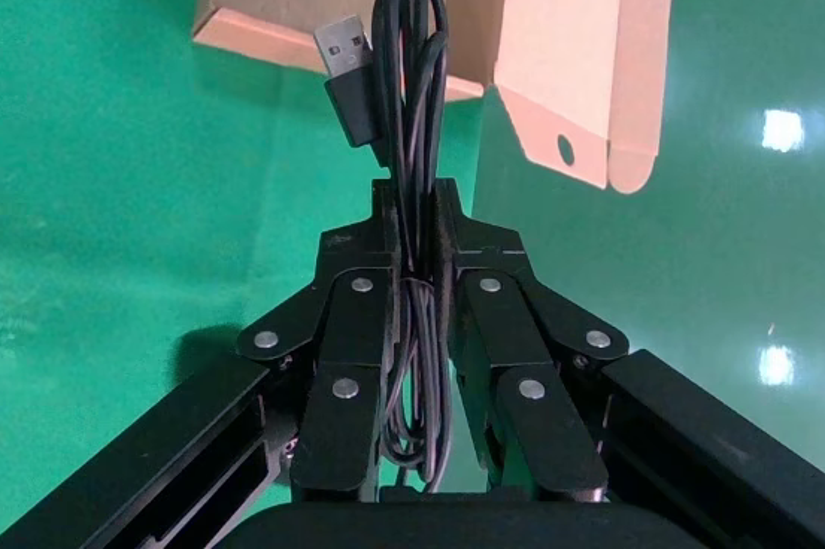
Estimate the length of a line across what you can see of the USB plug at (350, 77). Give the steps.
True size ≈ 2.9 cm
Opposite edges: (338, 23), (366, 144)
Size in pixels = √((366 - 338)² + (144 - 23)²) = 124 px
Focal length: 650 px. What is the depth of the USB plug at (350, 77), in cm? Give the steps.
Distance from the camera = focal length · true size / size in pixels = 650 · 2.9 / 124 = 15.2 cm
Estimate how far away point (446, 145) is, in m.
0.46
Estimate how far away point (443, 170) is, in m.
0.46
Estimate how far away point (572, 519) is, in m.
0.06
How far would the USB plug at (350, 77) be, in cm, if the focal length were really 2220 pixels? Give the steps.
Distance from the camera = focal length · true size / size in pixels = 2220 · 2.9 / 124 = 51.9 cm
